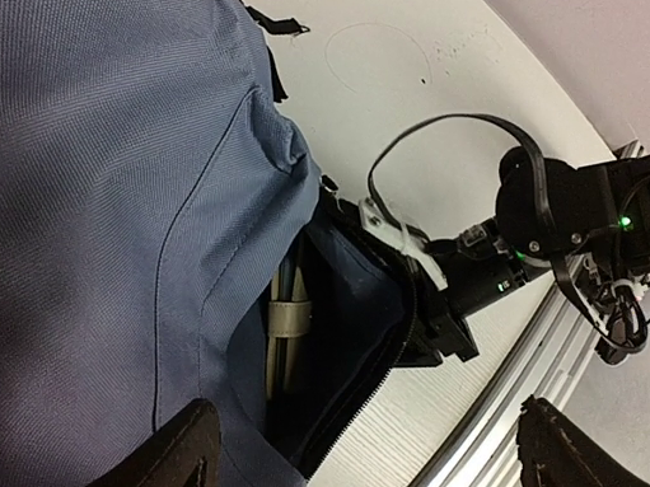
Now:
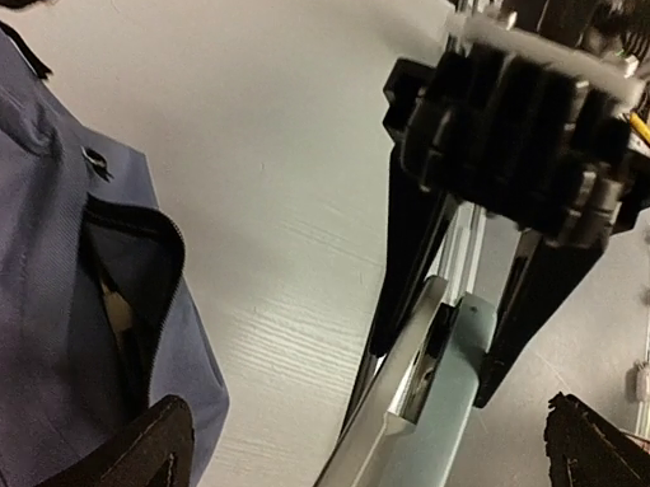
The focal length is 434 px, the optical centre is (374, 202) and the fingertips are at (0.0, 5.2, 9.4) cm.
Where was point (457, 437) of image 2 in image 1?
out of view
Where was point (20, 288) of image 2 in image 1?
[220, 273]
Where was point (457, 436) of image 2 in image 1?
out of view
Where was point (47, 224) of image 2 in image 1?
[268, 229]
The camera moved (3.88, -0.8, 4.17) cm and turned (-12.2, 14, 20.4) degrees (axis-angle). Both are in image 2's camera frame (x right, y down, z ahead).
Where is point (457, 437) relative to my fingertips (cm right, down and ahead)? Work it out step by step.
In image 1: out of view, so can't triangulate
Estimated depth ≈ 12.7 cm
Right of the camera ≈ 2.7 cm
Down from the camera ≈ 7.8 cm
Offset = (right, down, depth) - fingertips = (2.7, 7.8, 12.7) - (0.0, 5.2, 9.4) = (2.7, 2.6, 3.3) cm
Would closing now pinch that exact spot? no
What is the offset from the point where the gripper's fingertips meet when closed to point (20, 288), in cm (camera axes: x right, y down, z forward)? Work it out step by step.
In image 1: (220, 273)
Lens distortion: too large to triangulate
Estimated depth ≈ 13.9 cm
Right of the camera ≈ -15.0 cm
Down from the camera ≈ 3.6 cm
Offset = (right, down, depth) - fingertips = (-15.0, 3.6, 13.9) - (0.0, 5.2, 9.4) = (-15.0, -1.6, 4.5) cm
Would closing now pinch that exact spot? no
